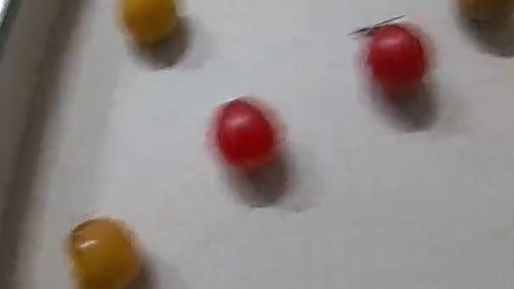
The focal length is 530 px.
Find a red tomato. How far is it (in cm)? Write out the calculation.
Position in the image: (243, 129)
Edges: (228, 102), (261, 168)
Size in pixels = √((261 - 228)² + (168 - 102)²) = 74 px
Real size ≈ 2.1 cm
Depth = focal length · real size / size in pixels = 530 · 2.1 / 74 = 15.0 cm
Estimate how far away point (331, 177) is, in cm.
16.5
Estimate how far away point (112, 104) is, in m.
0.173
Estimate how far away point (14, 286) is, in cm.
15.6
